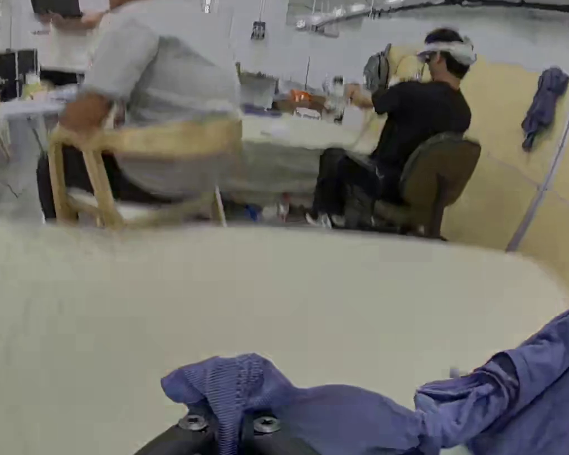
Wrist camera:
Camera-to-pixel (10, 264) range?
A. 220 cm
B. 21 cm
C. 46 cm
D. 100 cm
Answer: C
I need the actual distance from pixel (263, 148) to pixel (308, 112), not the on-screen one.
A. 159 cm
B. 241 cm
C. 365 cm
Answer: B
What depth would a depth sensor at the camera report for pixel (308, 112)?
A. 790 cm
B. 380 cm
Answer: B
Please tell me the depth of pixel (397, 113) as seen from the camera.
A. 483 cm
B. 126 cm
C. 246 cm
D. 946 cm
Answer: B
